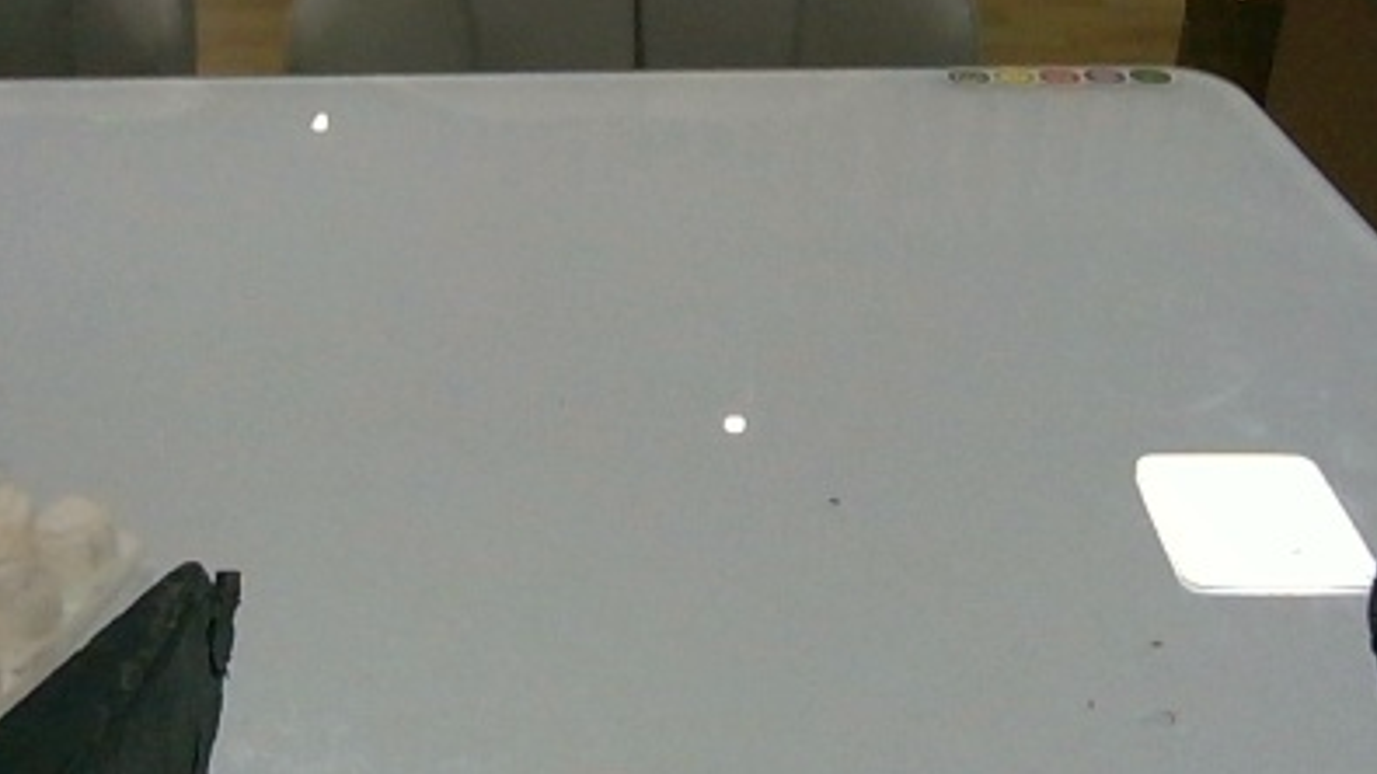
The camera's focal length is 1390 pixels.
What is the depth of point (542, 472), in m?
0.542
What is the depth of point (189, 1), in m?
0.999
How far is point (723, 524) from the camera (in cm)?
51.3
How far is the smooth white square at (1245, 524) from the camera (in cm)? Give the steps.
Physical span ~ 7.5 cm
Edges: (1152, 524), (1354, 524)
Apparent span = 1354 - 1152 = 202 px
Depth = focal length * physical span / apparent span = 1390 * 7.5 / 202 = 51.6 cm
